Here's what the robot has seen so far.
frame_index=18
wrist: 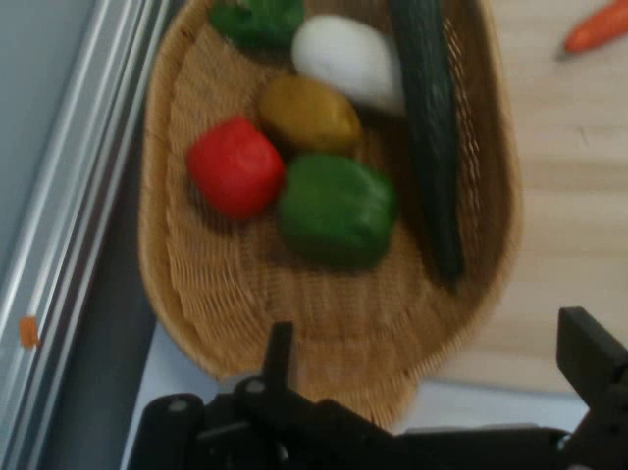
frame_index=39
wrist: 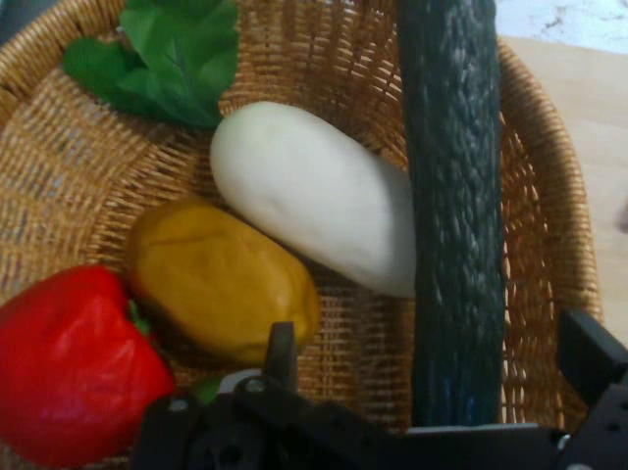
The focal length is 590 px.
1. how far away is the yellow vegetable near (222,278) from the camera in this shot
About 9.5 inches
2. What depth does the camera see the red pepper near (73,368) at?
About 8.2 inches
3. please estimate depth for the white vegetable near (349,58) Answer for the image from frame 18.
About 17.6 inches
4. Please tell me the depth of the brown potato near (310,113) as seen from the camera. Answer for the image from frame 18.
About 17.5 inches
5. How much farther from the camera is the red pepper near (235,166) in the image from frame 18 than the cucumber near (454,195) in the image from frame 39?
8.5 inches
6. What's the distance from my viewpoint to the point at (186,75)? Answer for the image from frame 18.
About 19.6 inches
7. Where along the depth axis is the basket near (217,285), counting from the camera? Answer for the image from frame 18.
About 17.7 inches
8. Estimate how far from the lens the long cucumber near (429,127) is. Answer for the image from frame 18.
About 16.4 inches
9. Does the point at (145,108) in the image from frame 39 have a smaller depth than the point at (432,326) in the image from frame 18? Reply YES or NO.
YES
